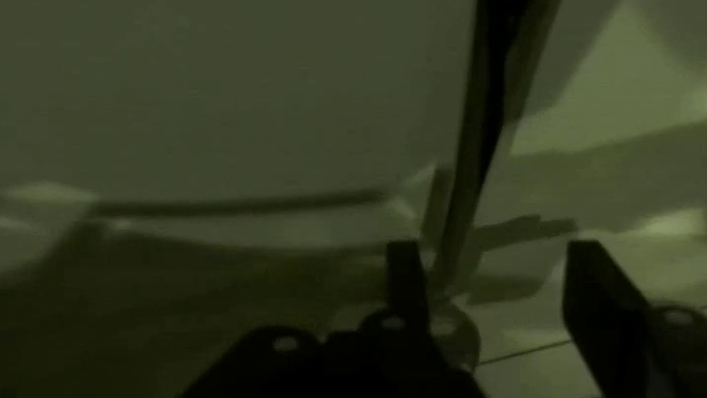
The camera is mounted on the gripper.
Q: whats closer to the camera the point at [564, 334] or the point at [62, 208]
A: the point at [62, 208]
Q: Distance, the point at [15, 56] to the spoon seen at [485, 93]?
A: ~8.2 centimetres
Q: The point at [697, 6] to the point at [502, 313], how far?
A: ~12.7 centimetres
